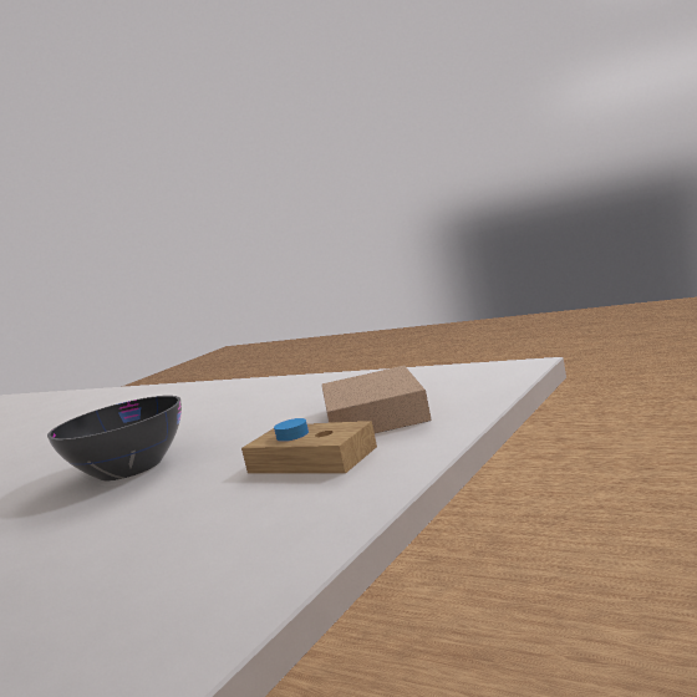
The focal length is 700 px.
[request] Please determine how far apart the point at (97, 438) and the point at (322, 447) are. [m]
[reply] 0.248
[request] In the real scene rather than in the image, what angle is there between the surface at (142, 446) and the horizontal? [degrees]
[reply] 61
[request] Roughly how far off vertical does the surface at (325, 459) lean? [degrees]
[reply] 0
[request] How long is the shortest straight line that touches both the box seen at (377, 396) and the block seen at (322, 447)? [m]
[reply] 0.013
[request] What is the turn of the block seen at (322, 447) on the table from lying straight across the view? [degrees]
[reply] 29
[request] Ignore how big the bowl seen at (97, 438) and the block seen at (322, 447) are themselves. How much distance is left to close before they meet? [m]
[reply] 0.115
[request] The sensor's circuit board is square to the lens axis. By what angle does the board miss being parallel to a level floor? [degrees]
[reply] 80
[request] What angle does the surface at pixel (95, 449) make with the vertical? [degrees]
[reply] 21
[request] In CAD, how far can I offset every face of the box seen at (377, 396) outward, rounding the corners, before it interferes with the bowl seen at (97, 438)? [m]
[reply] 0.163
